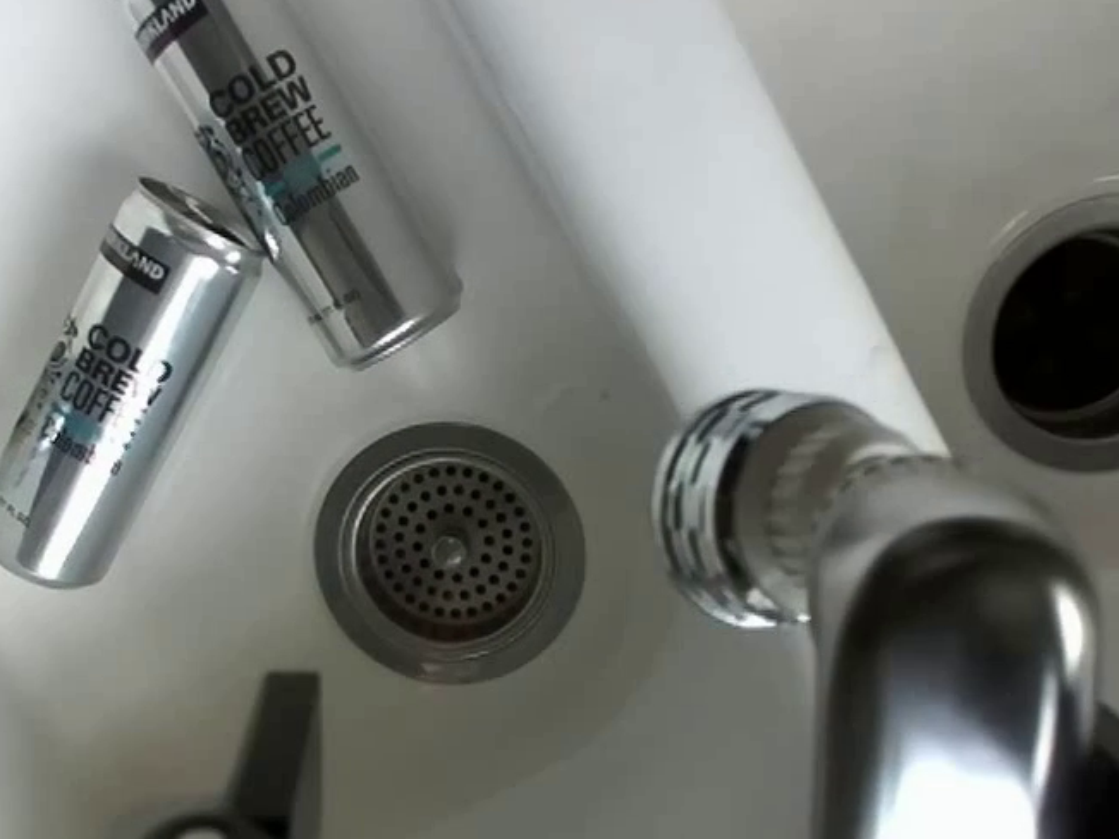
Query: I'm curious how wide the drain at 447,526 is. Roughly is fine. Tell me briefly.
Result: Edge to edge, the drain at 447,526 spans 114 mm.
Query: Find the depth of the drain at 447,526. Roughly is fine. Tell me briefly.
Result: The camera is separated from the drain at 447,526 by 536 mm.
